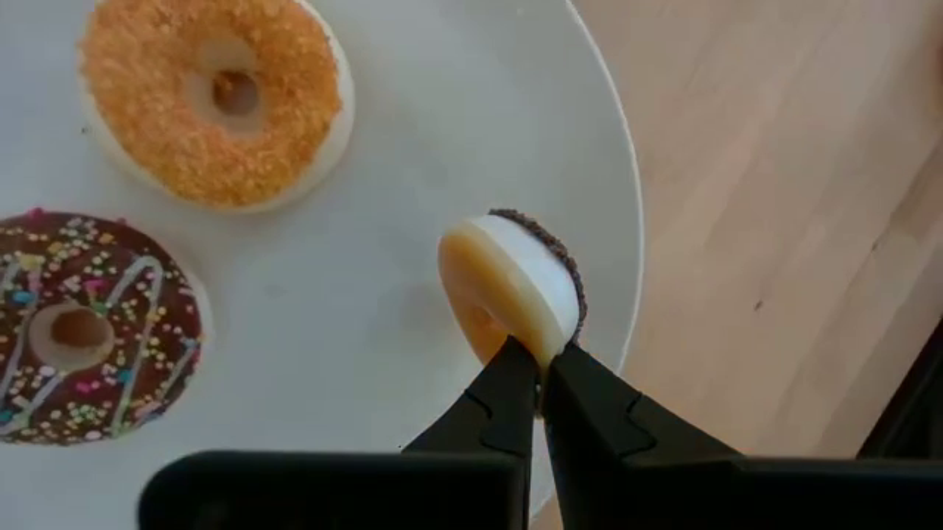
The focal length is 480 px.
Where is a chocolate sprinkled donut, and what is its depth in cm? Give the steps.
Location: (81, 331)
Opposite edges: (102, 220), (102, 437)
Apparent size = 437 - 220 = 217 px
Physical size: about 3.7 cm
Depth = focal length * physical size / apparent size = 480 * 3.7 / 217 = 8.2 cm
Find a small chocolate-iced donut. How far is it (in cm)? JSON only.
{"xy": [507, 287], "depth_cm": 9.6}
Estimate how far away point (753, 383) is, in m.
0.22
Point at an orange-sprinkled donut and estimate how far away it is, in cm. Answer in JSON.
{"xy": [214, 96], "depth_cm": 8.3}
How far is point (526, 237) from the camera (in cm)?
10.1
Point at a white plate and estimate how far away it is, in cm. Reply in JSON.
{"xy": [441, 89], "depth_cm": 11.8}
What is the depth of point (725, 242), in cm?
18.8
